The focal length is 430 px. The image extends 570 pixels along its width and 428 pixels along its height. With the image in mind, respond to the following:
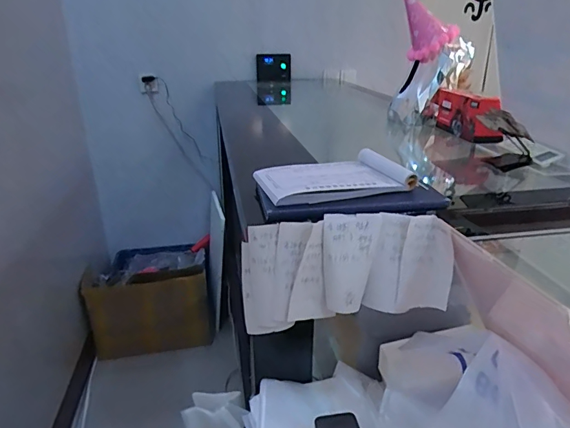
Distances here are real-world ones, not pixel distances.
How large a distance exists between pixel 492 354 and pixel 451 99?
2.224ft

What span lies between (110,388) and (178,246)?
2.439ft

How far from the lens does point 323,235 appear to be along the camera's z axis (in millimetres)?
537

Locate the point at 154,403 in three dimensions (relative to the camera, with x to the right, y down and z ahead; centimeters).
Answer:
(-53.4, 77.4, 173.6)

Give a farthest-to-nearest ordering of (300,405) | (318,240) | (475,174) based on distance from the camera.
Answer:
(475,174) → (300,405) → (318,240)

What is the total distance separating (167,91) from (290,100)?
0.610 metres

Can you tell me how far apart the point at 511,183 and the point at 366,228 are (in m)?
0.376

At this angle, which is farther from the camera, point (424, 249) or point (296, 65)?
point (296, 65)

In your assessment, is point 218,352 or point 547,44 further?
point 218,352

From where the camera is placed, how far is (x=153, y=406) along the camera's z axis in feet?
5.673

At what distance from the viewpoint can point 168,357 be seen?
6.065 ft

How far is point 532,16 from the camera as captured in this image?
689 millimetres

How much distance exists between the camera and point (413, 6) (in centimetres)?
100.5

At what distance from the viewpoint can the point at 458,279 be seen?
2.165ft

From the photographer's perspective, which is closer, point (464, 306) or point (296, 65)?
point (464, 306)

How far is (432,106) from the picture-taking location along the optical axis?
41.63 inches

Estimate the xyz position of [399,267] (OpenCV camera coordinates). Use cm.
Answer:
(15.1, 7.1, 56.3)

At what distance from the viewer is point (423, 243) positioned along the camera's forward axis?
560 millimetres

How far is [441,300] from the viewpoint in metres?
0.582

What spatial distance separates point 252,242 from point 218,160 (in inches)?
68.58

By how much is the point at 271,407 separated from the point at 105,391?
4.796ft

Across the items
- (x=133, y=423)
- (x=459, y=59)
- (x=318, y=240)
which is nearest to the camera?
(x=318, y=240)

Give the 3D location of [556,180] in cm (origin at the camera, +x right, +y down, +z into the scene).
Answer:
(45.7, -5.7, 71.7)
